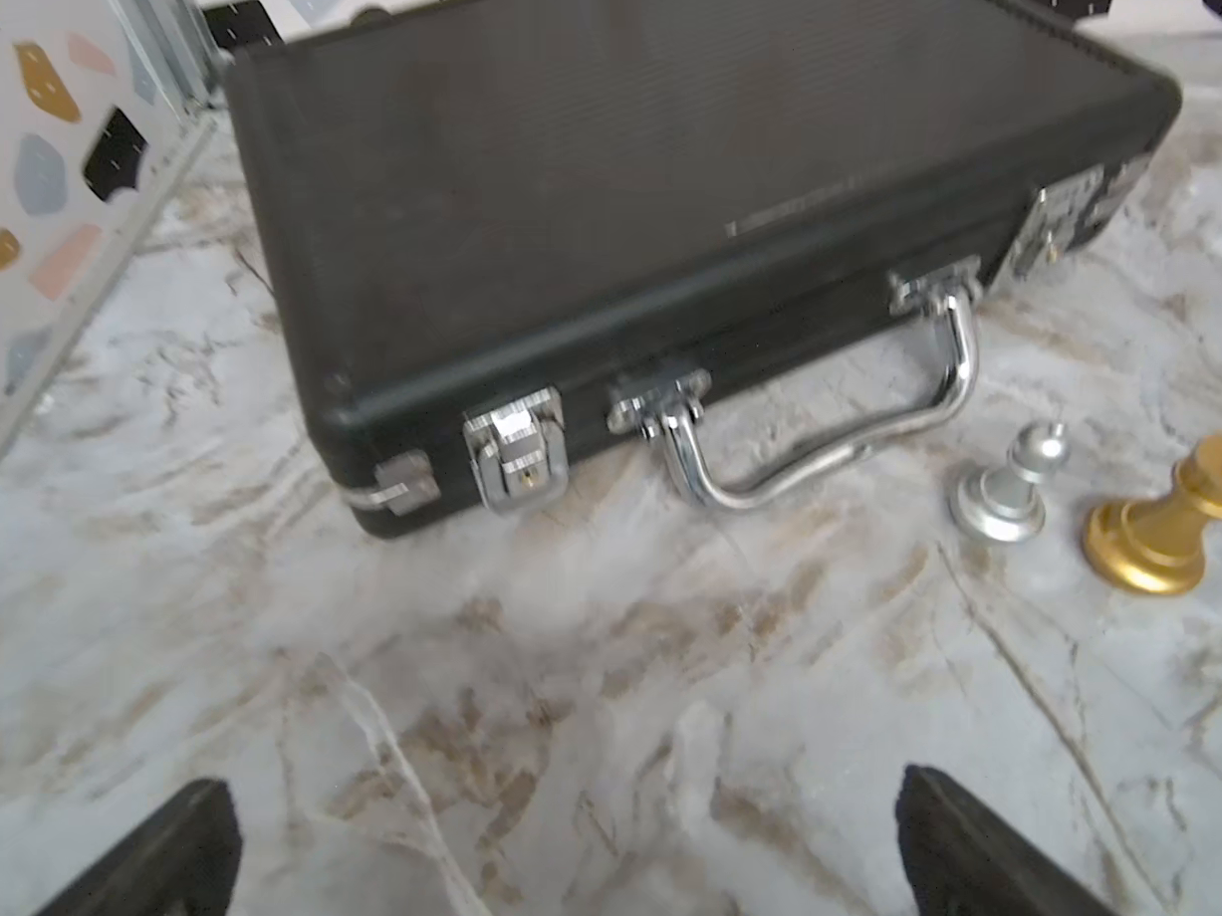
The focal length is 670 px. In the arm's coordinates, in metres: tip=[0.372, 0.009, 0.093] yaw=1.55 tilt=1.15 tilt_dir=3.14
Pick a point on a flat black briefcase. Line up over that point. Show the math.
Flat black briefcase: pixel (655, 168)
Where the gripper would land: (585, 890)
Error right in the image: about 0.028 m
Error up in the image: about 0.172 m
Image right, in the arm's axes = (cos(yaw), sin(yaw)) = (cos(1.55), sin(1.55)) = (0.021, 1.000)
Image up, in the arm's axes = (-sin(yaw), cos(yaw)) = (-1.000, 0.021)
Move = error right * image right + error up * image up = 0.028 * (0.021, 1.000) + 0.172 * (-1.000, 0.021) = (-0.171, 0.032) m
New position = tip + move = (0.372, 0.009) + (-0.171, 0.032) = (0.201, 0.041) m
Length of the move = sqrt((-0.171)^2 + 0.032^2) = 0.174 m
Lined up to begin with (within 0.02 m)? 0.174 >= 0.02, so no
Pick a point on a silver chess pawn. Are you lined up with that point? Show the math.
Silver chess pawn: pixel (1008, 495)
Where the gripper would land: (585, 890)
Error right in the image: about 0.125 m
Error up in the image: about 0.087 m
Image right, in the arm's axes = (cos(yaw), sin(yaw)) = (cos(1.55), sin(1.55)) = (0.021, 1.000)
Image up, in the arm's axes = (-sin(yaw), cos(yaw)) = (-1.000, 0.021)
Move = error right * image right + error up * image up = 0.125 * (0.021, 1.000) + 0.087 * (-1.000, 0.021) = (-0.084, 0.127) m
New position = tip + move = (0.372, 0.009) + (-0.084, 0.127) = (0.288, 0.136) m
Length of the move = sqrt((-0.084)^2 + 0.127^2) = 0.152 m
Lined up (within 0.02 m)? 0.152 >= 0.02, so no
